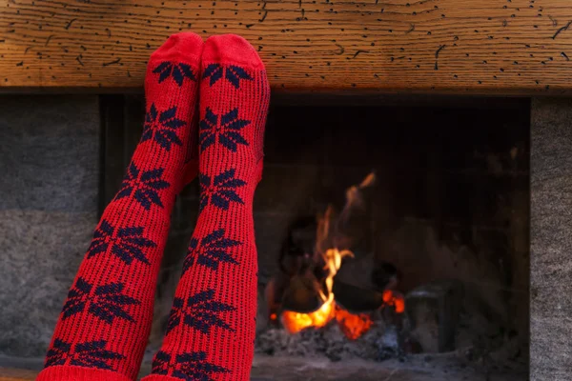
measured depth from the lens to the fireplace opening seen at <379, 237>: 1.54 m
